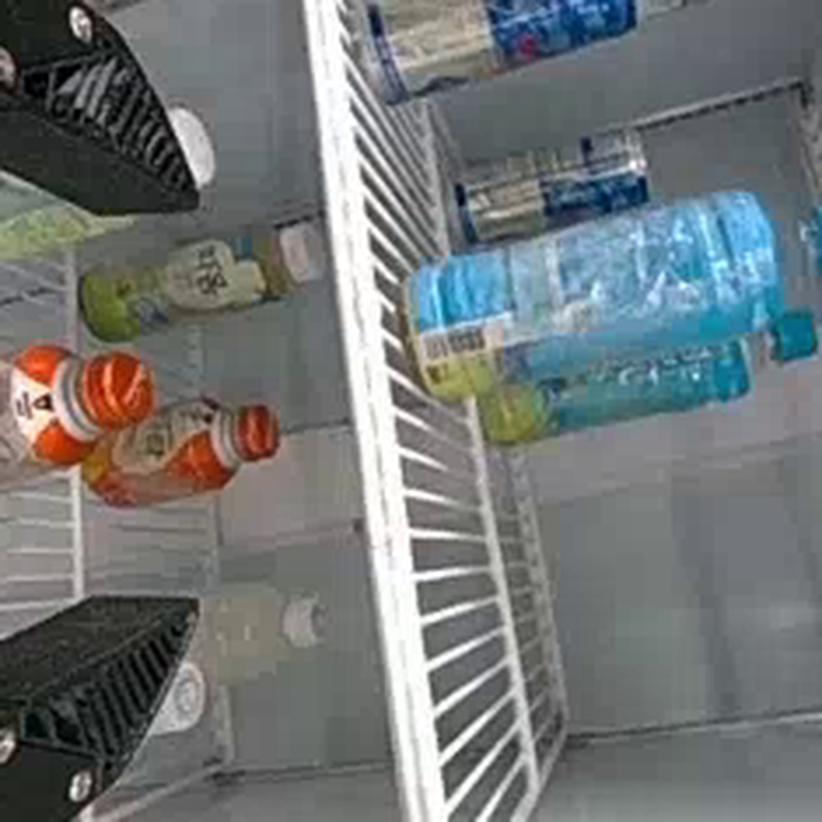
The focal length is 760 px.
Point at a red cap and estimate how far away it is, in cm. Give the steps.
Pixel: (117, 390)
Edges: (117, 355), (117, 428)
Size in pixels = 428 − 355 = 73 px
Physical size ≈ 3.7 cm
Depth = focal length × physical size / size in pixels = 760 × 3.7 / 73 = 38.5 cm
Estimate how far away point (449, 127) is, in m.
0.581
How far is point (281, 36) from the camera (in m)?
0.469
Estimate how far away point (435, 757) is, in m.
0.267
